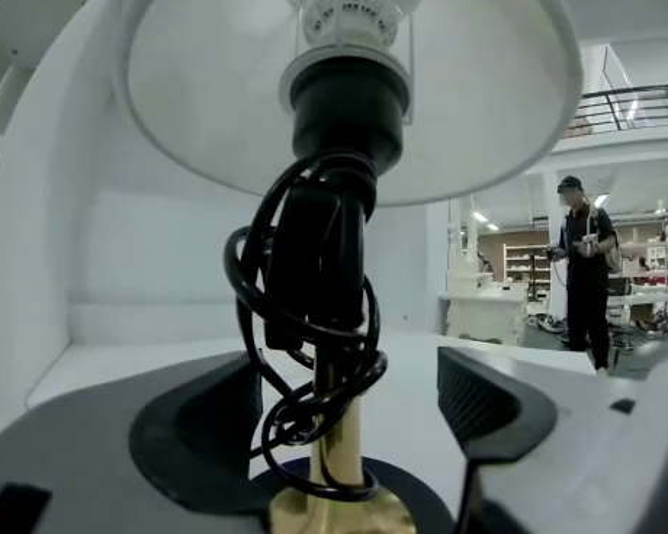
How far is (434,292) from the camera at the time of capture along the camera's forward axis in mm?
1190

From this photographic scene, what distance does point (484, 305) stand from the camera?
1.040 metres

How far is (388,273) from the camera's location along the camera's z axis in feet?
2.039

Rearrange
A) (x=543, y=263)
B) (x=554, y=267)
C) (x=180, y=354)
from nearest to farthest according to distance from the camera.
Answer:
(x=180, y=354)
(x=554, y=267)
(x=543, y=263)

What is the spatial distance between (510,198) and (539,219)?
0.735 m

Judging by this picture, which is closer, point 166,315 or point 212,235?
point 166,315

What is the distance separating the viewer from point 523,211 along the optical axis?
10.710 feet

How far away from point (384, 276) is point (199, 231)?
486mm

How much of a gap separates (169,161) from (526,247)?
507.6 centimetres

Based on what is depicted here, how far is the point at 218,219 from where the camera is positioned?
0.431 metres

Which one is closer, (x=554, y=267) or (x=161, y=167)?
(x=161, y=167)

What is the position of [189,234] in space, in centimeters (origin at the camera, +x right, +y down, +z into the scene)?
(-28.8, -5.9, 39.6)

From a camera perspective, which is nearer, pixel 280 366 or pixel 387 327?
pixel 280 366

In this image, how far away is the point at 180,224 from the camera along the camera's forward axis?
0.383 metres

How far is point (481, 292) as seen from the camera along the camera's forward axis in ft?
3.831

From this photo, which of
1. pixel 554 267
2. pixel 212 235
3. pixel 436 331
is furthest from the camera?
pixel 554 267

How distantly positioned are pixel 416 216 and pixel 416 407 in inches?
17.91

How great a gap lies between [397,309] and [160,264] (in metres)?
0.569

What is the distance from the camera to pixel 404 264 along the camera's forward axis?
58.1 centimetres

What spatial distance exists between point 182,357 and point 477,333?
1.305m

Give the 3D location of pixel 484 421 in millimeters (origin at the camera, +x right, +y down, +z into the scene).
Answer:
(57, 63, 67)

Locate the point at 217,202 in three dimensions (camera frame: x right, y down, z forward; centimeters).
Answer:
(-24.9, -13.1, 42.6)

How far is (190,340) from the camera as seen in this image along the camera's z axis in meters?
0.385
